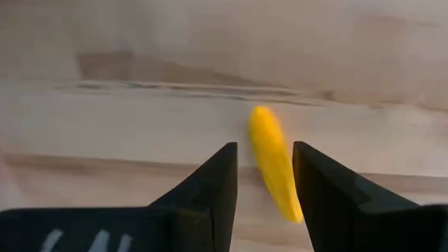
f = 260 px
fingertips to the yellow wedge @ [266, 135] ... 1 cm
